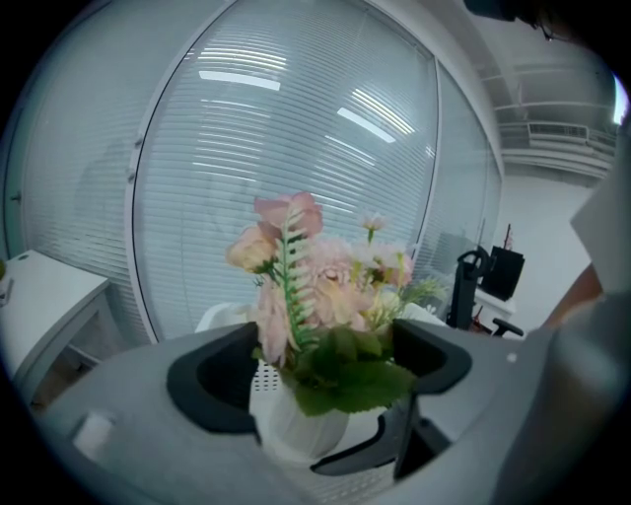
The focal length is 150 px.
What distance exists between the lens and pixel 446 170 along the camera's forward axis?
25.04 inches

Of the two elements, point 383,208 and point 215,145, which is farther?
point 383,208

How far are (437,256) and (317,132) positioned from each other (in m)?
0.959

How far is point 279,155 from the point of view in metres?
0.368

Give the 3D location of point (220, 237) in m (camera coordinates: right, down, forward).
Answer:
(-0.275, -0.040, 0.368)

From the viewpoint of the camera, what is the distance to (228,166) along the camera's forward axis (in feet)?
1.062

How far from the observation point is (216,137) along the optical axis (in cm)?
28.5

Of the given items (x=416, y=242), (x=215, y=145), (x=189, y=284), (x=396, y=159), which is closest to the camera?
(x=215, y=145)

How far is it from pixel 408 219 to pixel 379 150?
34.3 centimetres

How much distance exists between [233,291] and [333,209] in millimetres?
422

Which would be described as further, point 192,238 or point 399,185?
point 399,185

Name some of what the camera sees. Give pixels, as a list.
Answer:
- flowers [316,287]

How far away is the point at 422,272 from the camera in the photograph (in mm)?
786

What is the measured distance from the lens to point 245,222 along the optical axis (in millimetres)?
387

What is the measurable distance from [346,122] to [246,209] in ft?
1.422

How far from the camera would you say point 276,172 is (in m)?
0.380

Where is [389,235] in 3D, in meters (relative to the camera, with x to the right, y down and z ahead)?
(0.315, -0.073, 0.621)

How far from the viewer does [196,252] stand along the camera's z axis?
351mm
